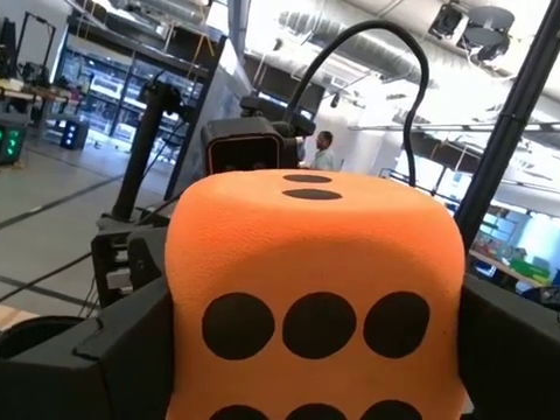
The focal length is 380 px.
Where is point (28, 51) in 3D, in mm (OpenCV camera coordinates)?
(-2922, -1836, 4333)

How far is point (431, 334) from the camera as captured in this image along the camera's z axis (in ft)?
0.286

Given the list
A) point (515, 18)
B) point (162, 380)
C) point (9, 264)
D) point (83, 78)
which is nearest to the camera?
point (162, 380)

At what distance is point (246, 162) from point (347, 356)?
14.9cm

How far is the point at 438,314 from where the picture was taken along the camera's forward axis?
0.285ft

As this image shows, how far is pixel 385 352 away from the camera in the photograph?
8.7 centimetres

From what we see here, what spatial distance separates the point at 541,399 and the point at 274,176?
0.078 meters

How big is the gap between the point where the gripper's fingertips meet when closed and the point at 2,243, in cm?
272.7

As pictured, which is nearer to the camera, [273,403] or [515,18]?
[273,403]

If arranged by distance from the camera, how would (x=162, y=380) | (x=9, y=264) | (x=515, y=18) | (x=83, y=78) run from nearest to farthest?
(x=162, y=380) → (x=9, y=264) → (x=515, y=18) → (x=83, y=78)

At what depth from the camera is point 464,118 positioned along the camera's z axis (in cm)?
470.4

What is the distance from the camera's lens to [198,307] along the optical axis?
0.273 ft

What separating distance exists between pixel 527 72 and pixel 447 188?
15.883ft

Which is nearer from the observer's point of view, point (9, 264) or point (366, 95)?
point (9, 264)

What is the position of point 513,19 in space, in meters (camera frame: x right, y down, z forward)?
(1.961, -1.599, 3.174)

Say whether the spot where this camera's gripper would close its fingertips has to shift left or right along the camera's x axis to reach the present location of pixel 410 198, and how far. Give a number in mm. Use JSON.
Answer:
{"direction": "right", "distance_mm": 23}

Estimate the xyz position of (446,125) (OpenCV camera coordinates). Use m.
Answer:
(2.109, -1.073, 4.814)

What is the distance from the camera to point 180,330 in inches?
3.32

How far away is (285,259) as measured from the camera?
83mm

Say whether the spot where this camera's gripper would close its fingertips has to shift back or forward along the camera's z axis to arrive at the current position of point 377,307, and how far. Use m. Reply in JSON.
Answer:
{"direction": "back", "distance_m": 0.024}

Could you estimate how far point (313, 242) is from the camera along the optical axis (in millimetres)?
83

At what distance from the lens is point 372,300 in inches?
3.36

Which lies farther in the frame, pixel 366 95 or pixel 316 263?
pixel 366 95

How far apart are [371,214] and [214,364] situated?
0.049 metres

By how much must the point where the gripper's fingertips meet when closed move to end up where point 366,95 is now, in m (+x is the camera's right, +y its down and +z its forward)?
(1.207, -1.630, 5.210)
